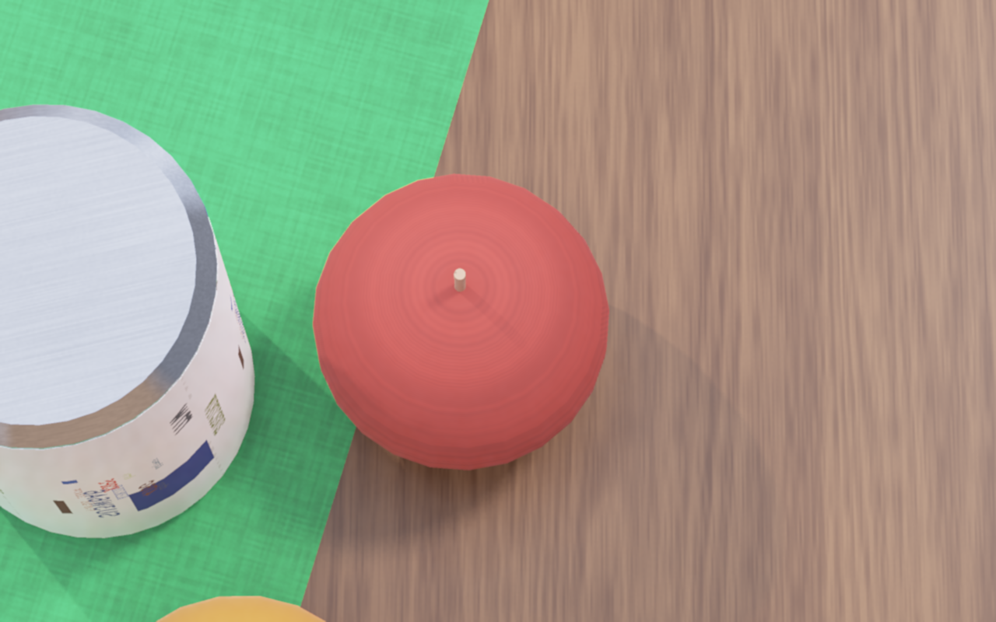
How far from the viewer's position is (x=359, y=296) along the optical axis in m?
0.660

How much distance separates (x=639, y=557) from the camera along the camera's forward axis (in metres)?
0.703

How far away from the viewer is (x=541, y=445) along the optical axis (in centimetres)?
68.0

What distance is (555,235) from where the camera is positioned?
0.668 metres

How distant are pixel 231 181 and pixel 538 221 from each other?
96mm

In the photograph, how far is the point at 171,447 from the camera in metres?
0.642

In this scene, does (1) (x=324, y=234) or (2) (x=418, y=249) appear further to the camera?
(1) (x=324, y=234)

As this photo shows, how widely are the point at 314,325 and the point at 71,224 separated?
0.282 feet

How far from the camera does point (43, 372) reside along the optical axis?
601mm

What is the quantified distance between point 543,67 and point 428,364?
0.112m

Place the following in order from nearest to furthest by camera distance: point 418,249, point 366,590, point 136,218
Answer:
1. point 136,218
2. point 418,249
3. point 366,590

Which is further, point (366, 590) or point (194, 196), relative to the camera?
point (366, 590)

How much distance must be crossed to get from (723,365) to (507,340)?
8.1 centimetres

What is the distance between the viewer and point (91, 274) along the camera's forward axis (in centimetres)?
60.6

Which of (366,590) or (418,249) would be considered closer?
(418,249)

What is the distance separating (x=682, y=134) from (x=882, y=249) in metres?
0.057

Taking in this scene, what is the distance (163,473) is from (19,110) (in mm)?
91

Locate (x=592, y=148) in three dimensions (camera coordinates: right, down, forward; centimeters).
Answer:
(2.3, -4.0, 72.9)

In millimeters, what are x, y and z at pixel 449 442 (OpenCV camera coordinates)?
(-11, 30, 664)

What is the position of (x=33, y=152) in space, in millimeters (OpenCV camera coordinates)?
(-96, -33, 613)

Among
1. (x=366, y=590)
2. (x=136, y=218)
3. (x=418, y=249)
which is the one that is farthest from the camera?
(x=366, y=590)

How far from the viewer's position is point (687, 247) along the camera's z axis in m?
0.723

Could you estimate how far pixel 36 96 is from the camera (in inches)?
28.81
